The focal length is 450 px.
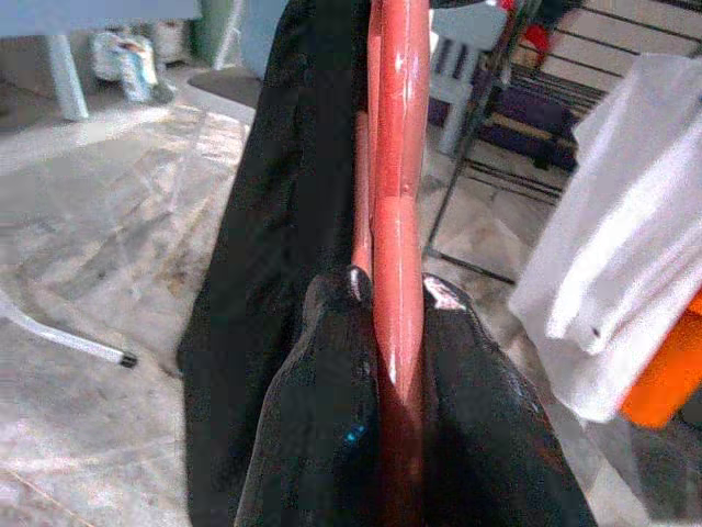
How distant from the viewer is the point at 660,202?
31.72 inches

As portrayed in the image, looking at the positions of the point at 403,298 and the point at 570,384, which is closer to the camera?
the point at 403,298

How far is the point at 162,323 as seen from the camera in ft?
3.31

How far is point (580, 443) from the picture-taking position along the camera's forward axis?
1.02 meters

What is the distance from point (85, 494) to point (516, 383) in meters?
0.89

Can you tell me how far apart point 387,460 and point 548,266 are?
1.08 meters

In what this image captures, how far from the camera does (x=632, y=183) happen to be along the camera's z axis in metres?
0.82

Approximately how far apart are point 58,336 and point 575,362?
1.11 m

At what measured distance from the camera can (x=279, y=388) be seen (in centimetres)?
6.3

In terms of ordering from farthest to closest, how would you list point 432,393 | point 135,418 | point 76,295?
point 76,295 > point 135,418 > point 432,393

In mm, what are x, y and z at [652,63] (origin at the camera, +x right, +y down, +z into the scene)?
(540, -361, 813)

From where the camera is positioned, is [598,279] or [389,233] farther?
[598,279]

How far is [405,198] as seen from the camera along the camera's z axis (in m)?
0.08

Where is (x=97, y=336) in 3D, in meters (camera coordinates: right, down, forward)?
(-0.550, 0.160, 0.949)

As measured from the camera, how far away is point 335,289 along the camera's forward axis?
0.254ft

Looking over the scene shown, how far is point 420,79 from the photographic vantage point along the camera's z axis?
77 millimetres

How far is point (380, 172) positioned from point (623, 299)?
0.96 m

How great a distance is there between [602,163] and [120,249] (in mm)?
1152

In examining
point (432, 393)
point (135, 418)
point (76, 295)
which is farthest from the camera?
point (76, 295)

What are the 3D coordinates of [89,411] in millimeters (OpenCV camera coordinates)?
(-495, 279, 829)

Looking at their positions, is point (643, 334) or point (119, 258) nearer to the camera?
point (643, 334)

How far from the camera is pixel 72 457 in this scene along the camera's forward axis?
0.77 metres

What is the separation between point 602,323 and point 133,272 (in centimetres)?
108.0
